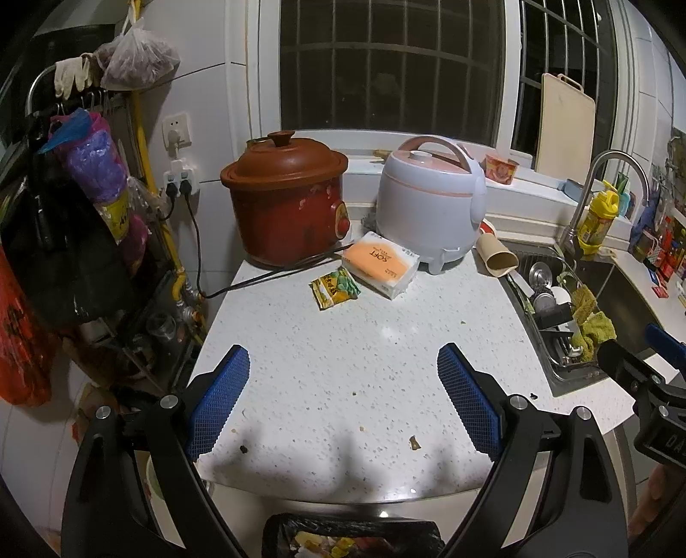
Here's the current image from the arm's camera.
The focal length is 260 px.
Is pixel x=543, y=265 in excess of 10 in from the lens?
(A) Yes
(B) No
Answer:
A
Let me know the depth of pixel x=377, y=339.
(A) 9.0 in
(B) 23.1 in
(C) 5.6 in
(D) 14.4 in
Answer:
D
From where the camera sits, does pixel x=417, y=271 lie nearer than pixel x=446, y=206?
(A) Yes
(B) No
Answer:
B
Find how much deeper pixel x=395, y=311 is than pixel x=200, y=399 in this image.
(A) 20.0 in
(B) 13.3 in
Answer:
B
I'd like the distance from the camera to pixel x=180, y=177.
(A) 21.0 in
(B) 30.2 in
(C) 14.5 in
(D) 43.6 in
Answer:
A
